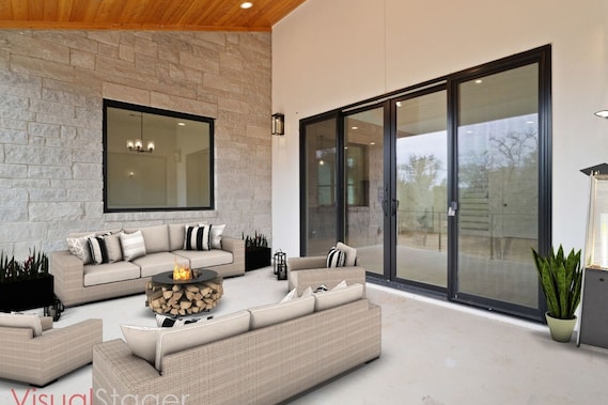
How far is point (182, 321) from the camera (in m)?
2.244
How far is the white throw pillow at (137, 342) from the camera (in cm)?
193.8
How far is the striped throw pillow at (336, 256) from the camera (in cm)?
461.3
